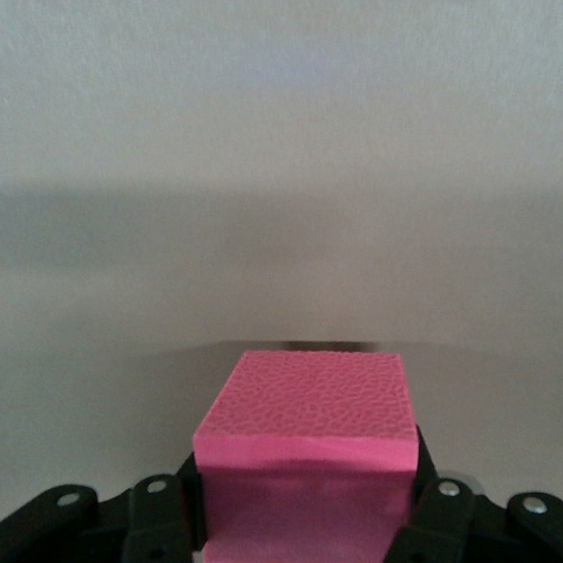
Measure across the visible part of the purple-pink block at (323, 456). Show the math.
Real size: about 5.7 cm
Edges: (196, 456), (416, 456)
Size in the image = 416 - 196 = 220 px
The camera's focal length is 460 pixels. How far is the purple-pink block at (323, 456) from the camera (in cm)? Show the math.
Distance = focal length * real size / size in the image = 460 * 5.7 / 220 = 11.9 cm
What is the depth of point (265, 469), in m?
0.118
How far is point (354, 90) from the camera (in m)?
0.152
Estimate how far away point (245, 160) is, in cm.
16.1
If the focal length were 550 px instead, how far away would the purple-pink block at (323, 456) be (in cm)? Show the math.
Distance = focal length * real size / size in the image = 550 * 5.7 / 220 = 14.2 cm
